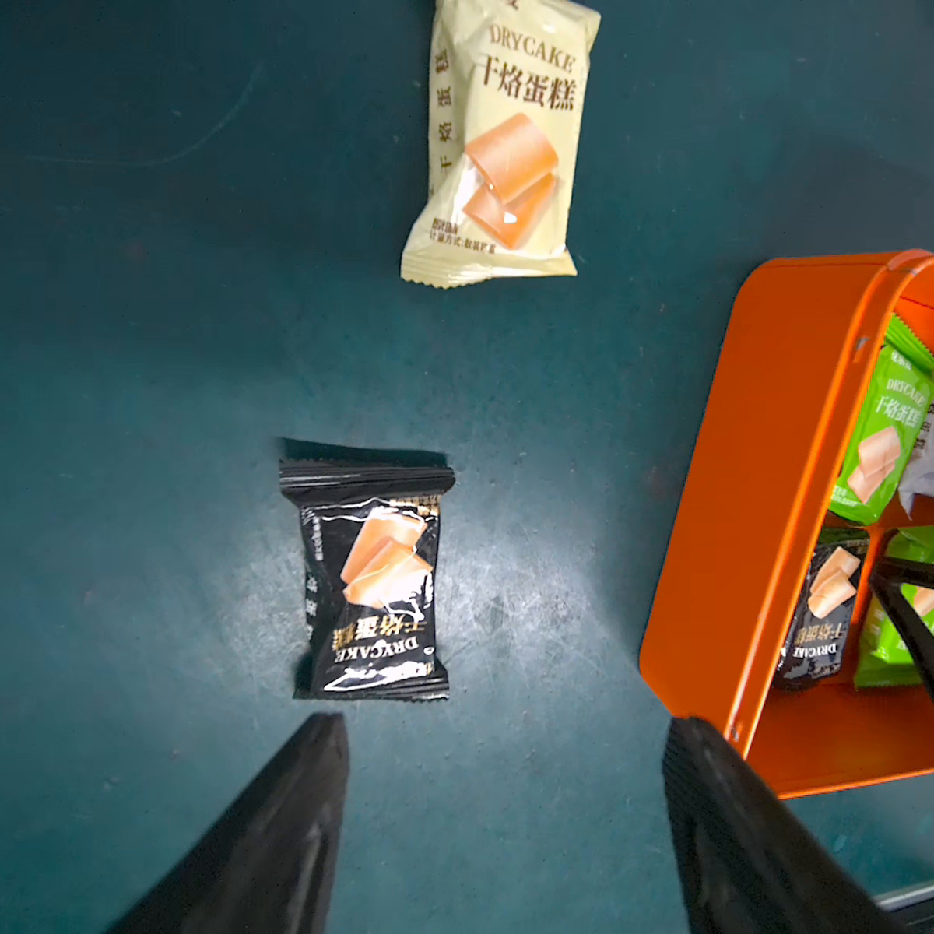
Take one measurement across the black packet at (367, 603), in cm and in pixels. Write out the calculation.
Physical size ≈ 7.6 cm
Edges: (367, 464), (367, 698)
Size in the image = 698 - 464 = 234 px
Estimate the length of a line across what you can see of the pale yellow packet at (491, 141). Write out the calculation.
Physical size ≈ 4.1 cm
Edges: (429, 136), (576, 150)
Size in the image = √((576 - 429)² + (150 - 136)²) = 148 px
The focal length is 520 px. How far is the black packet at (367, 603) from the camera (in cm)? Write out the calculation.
Depth = focal length × physical size / size in the image = 520 × 7.6 / 234 = 16.9 cm
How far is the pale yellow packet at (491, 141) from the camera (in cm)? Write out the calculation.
Depth = focal length × physical size / size in the image = 520 × 4.1 / 148 = 14.4 cm
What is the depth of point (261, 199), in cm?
14.1
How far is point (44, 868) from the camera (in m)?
0.167
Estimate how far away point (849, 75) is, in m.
0.190
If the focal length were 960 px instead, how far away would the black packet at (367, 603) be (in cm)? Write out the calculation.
Depth = focal length × physical size / size in the image = 960 × 7.6 / 234 = 31.2 cm
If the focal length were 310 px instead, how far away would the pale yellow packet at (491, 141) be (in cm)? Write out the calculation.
Depth = focal length × physical size / size in the image = 310 × 4.1 / 148 = 8.6 cm
